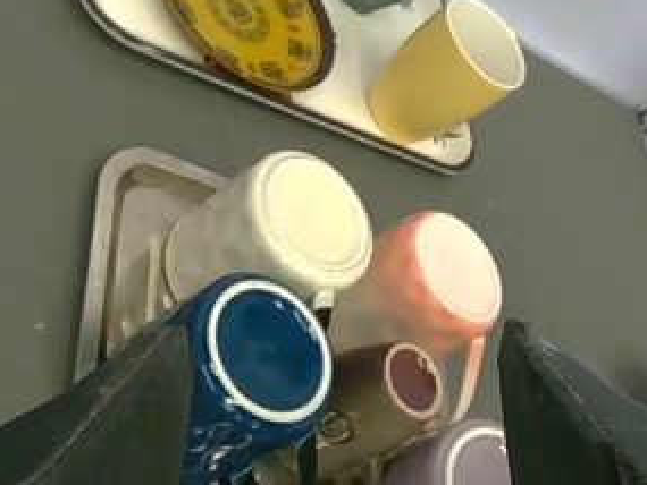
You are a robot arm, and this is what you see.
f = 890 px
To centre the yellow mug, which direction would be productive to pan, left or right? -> right
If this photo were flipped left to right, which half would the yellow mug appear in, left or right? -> left
